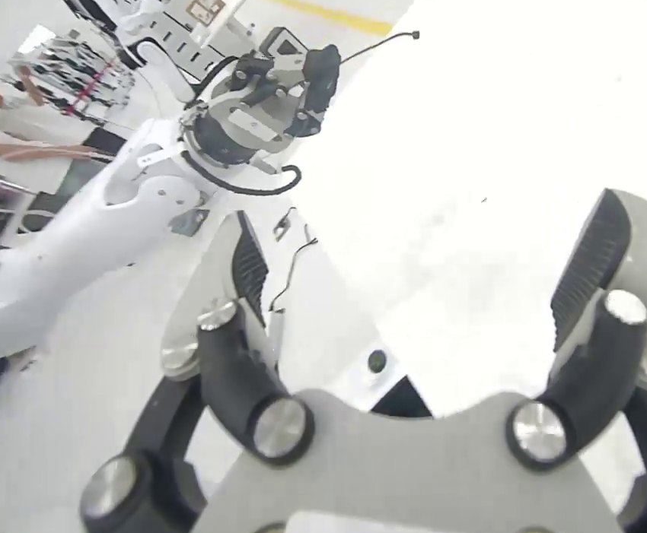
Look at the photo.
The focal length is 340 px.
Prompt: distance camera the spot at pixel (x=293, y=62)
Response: Approx. 0.26 m

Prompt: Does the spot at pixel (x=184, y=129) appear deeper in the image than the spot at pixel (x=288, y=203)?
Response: No

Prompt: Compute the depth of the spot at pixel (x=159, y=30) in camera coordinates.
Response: Approx. 2.58 m

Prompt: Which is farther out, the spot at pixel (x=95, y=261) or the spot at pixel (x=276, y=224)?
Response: The spot at pixel (x=276, y=224)

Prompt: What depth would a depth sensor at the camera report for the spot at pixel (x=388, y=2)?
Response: Approx. 1.98 m

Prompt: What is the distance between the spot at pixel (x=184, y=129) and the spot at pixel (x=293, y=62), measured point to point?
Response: Approx. 0.13 m

